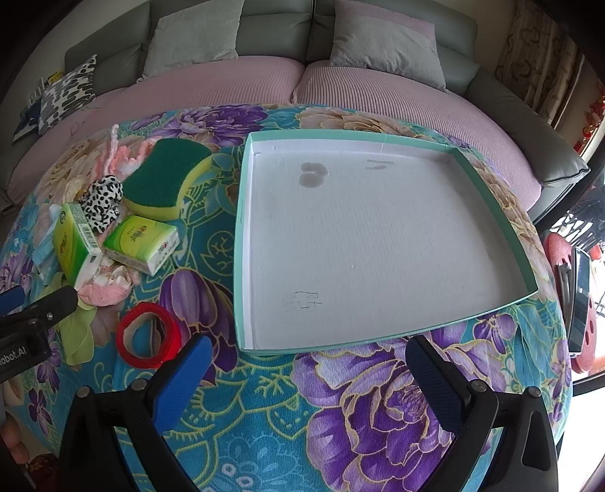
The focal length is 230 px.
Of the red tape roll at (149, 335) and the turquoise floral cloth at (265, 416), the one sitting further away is the red tape roll.
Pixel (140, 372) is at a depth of 135 millimetres.
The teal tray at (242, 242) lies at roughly 167 millimetres from the camera.
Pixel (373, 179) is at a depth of 237 millimetres.
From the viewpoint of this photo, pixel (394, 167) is 252 millimetres away.
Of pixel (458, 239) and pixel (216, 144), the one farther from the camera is pixel (216, 144).
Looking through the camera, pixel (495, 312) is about 176 millimetres away.
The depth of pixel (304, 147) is 249 millimetres.
